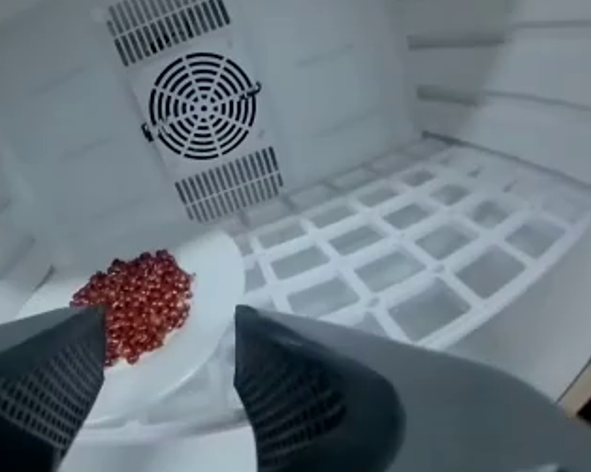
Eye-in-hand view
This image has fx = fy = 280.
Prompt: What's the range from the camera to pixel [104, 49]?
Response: That's 5.5 inches.

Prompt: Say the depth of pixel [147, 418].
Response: Roughly 3.8 inches.

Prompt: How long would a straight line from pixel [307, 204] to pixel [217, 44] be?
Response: Roughly 5.3 inches in a straight line.

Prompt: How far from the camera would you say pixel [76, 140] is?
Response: Its depth is about 6.4 inches.

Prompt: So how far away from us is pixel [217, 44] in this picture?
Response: 6.7 inches.

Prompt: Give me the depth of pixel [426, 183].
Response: It's about 7.9 inches away.

